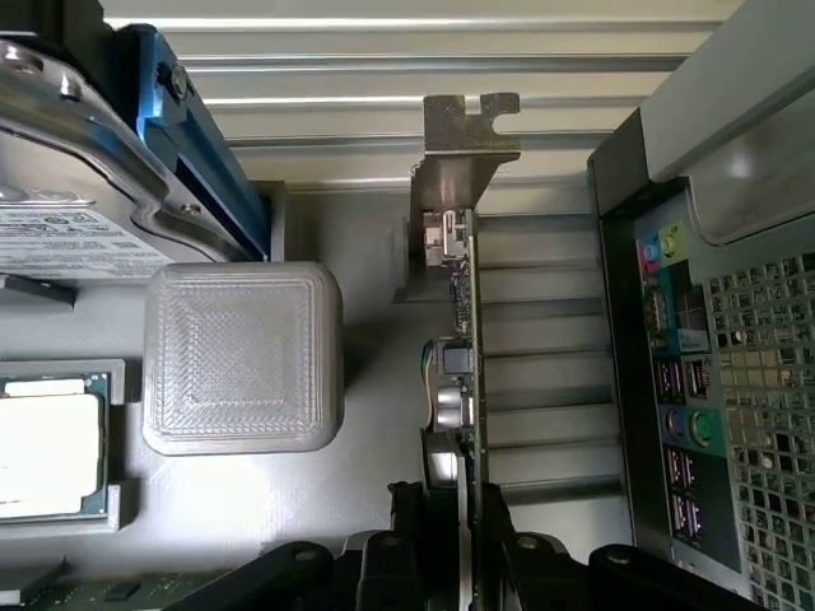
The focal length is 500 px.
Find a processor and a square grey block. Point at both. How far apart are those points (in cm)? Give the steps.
Processor: pixel (46, 446), depth ≈ 18.5 cm
Square grey block: pixel (241, 357), depth ≈ 7.3 cm
Gap across the image ≈ 11.9 cm
Depth gap = 18.5 - 7.3 = 11.2 cm
Distance = √(gap across the image² + depth gap²) = √(11.9² + 11.2²) = 16.3 cm
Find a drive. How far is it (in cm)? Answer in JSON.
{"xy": [64, 191], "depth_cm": 10.5}
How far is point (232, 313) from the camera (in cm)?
7.4
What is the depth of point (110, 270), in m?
0.17
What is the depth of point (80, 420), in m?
0.19
